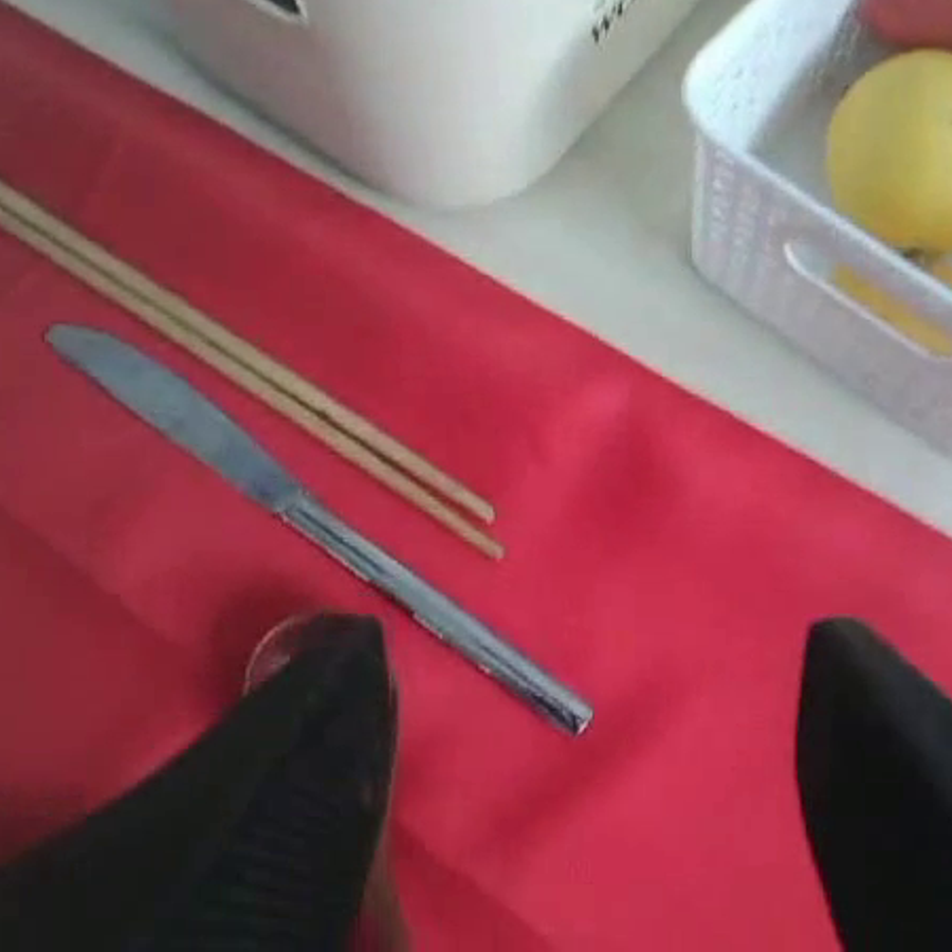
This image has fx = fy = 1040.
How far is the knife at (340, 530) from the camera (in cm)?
32.5
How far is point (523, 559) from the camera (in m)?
0.311
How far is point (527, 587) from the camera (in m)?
0.308
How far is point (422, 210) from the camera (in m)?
0.352
